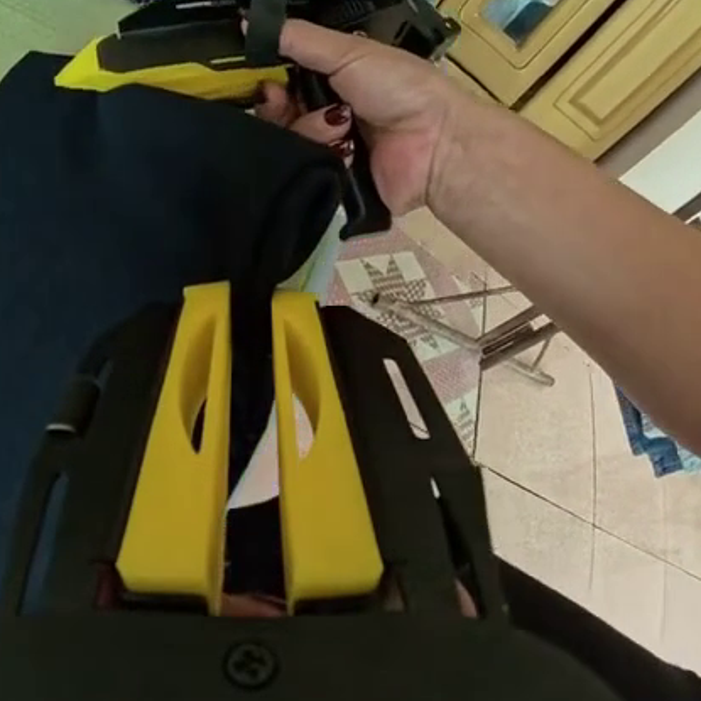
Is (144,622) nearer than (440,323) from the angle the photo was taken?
Yes

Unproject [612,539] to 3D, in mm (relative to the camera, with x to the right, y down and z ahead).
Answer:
(1209, 853, 1940)

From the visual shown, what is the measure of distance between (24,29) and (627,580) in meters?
2.730

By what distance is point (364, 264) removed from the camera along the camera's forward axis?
1476mm

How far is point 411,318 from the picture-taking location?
1.516m

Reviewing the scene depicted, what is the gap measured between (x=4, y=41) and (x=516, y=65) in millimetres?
1805

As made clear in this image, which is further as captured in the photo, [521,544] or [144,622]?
[521,544]

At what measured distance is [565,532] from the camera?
5.862ft

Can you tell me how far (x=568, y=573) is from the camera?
5.670 ft

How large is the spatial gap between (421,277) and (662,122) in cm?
127.3

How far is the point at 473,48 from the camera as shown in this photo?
1616 millimetres

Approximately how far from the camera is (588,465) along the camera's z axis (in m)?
1.997

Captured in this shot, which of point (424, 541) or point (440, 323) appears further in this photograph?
point (440, 323)

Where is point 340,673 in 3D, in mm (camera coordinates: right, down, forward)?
(0, 39, 51)

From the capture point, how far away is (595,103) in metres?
1.691

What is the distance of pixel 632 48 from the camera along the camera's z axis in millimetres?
1449

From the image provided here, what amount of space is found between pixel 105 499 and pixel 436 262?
1.721m

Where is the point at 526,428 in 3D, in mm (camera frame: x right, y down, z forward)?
(701, 309, 1842)

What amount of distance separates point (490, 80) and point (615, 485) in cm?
185.9

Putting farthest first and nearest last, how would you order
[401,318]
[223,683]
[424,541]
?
[401,318]
[424,541]
[223,683]

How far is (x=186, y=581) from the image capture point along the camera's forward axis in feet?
0.204

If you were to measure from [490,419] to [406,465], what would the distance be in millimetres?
1745

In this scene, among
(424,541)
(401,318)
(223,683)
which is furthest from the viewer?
(401,318)
